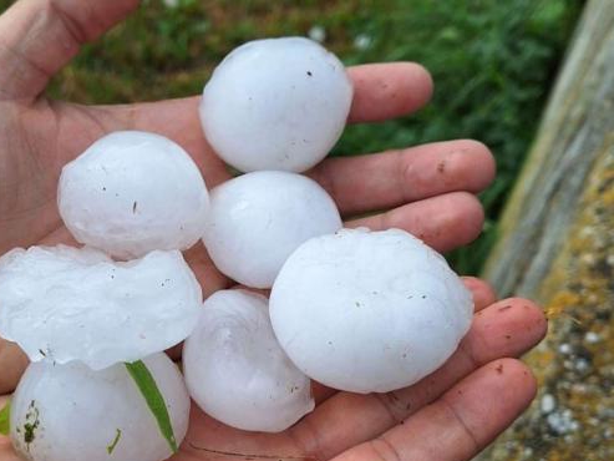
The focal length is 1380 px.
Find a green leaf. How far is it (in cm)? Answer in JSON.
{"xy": [153, 400], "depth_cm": 37.3}
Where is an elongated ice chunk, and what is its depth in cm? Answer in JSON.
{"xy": [90, 303], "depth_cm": 37.3}
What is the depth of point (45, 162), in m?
0.439
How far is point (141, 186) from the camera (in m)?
0.405
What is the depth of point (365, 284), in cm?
38.8
